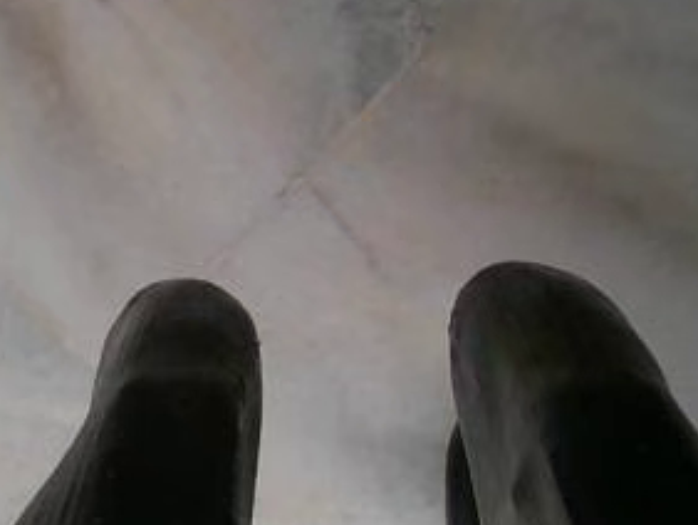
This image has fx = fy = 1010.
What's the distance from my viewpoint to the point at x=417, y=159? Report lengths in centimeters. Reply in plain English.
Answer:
Relative to the camera, the point at x=417, y=159 sits at a depth of 65.1 cm.
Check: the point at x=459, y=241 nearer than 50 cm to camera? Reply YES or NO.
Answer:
NO.
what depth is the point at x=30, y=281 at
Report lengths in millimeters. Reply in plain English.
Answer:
Relative to the camera, the point at x=30, y=281 sits at a depth of 657 mm.
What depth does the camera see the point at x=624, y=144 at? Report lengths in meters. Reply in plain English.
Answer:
The camera is separated from the point at x=624, y=144 by 0.646 m.
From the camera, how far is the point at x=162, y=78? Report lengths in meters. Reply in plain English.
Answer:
From where the picture was taken, the point at x=162, y=78 is about 0.657 m away.
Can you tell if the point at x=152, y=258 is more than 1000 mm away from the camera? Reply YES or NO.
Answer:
NO.
